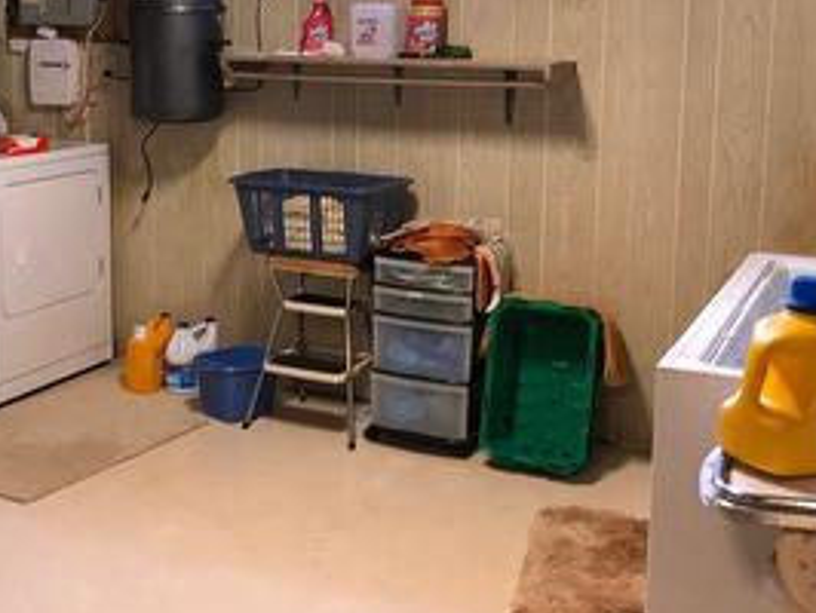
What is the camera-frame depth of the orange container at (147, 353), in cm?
458.2
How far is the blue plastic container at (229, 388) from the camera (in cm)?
430.1
